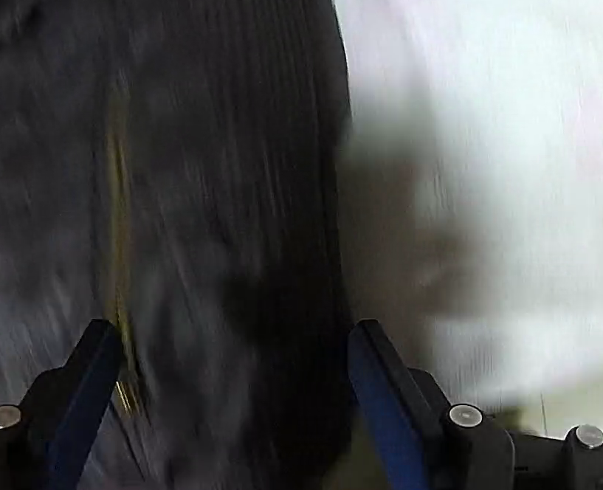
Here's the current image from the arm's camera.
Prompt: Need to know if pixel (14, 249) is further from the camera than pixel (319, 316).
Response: yep

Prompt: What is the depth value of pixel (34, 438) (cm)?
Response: 6.6 cm

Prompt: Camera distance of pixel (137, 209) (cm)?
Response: 14.3 cm

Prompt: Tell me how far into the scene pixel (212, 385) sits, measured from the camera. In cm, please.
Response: 12.6 cm

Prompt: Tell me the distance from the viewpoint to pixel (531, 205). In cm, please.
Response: 11.4 cm

